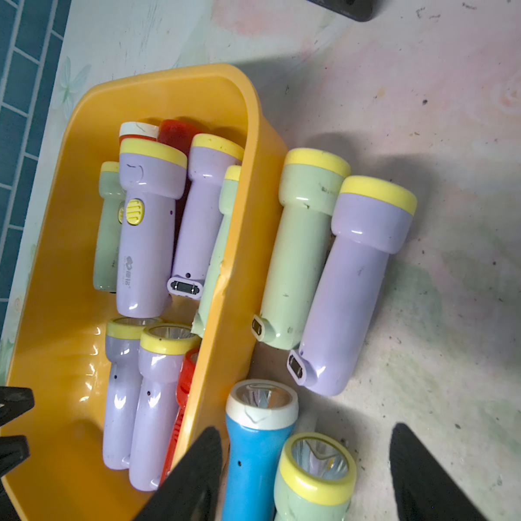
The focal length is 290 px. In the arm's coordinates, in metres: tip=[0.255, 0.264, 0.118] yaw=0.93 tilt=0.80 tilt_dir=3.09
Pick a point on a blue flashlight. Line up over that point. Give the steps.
Blue flashlight: at (263, 404)
Going straight down, the gripper lands at: (382, 384)
Offset right in the picture ~ -0.065 m
Offset up in the picture ~ -0.013 m
Picture right, in the arm's axes = (cos(yaw), sin(yaw)) = (cos(0.93), sin(0.93)) = (0.598, 0.802)
Picture up, in the arm's axes = (-sin(yaw), cos(yaw)) = (-0.802, 0.598)
Move = offset right * picture right + offset up * picture up = -0.065 * (0.598, 0.802) + (-0.013) * (-0.802, 0.598) = (-0.028, -0.060) m
New position = tip + move = (0.255, 0.264) + (-0.028, -0.060) = (0.227, 0.204) m
Distance to move = sqrt((-0.028)**2 + (-0.060)**2) = 0.066 m
Lined up before the move (within 0.02 m)? 0.066 >= 0.02, so no
